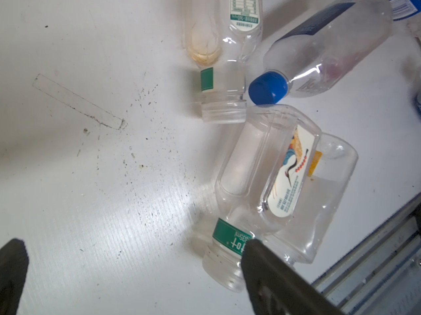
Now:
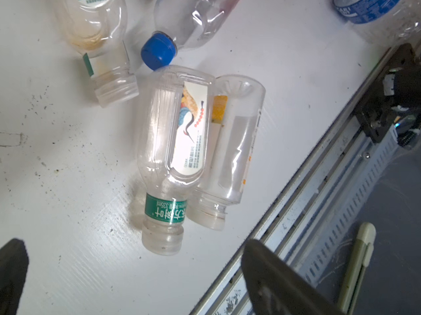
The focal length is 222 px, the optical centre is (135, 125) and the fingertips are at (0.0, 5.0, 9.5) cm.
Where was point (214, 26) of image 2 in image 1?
[329, 83]
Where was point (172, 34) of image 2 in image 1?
[286, 77]
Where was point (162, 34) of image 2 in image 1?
[278, 74]
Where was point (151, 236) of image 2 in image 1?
[220, 265]
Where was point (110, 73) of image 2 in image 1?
[223, 93]
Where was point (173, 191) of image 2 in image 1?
[257, 227]
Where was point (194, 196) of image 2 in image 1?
[272, 240]
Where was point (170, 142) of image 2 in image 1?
[271, 177]
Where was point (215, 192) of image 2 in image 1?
[293, 243]
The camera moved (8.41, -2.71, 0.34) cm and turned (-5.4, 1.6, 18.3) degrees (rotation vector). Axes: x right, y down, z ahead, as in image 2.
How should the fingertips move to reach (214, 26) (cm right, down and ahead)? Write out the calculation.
In image 1: (329, 83)
Lens distortion: small
With the camera's turn undone = (329, 83) rotated by (5.4, -1.6, -18.3) degrees = (299, 3)
Shift in x = 299 - 214 = 85 px
Pixels from centre = 299 - 135 = 164 px
Depth = (focal length × move right - pixels from centre × move ahead) / shift = (222 × 8.41 - 164 × 0.34) / 85 = (1867.02 - 55.76) / 85 = 1811.26 / 85 = 21.3 cm
Right of the camera ≈ 7.6 cm
Down from the camera ≈ -9.0 cm
Offset = (right, down, depth) - fingertips = (7.6, -9.0, 21.3) - (0.0, 5.0, 9.5) = (7.6, -14.0, 11.8) cm
Is that point where the fingertips would close? no
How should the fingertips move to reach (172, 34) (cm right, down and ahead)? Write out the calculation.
In image 1: (286, 77)
Lens distortion: small
With the camera's turn undone = (286, 77) rotated by (5.4, -1.6, -18.3) degrees = (256, 11)
Shift in x = 256 - 172 = 84 px
Pixels from centre = 256 - 135 = 121 px
Depth = (focal length × move right - pixels from centre × move ahead) / shift = (222 × 8.41 - 121 × 0.34) / 84 = (1867.02 - 41.14) / 84 = 1825.88 / 84 = 21.7 cm
Right of the camera ≈ 3.6 cm
Down from the camera ≈ -8.5 cm
Offset = (right, down, depth) - fingertips = (3.6, -8.5, 21.7) - (0.0, 5.0, 9.5) = (3.6, -13.5, 12.2) cm
Is that point where the fingertips would close? no
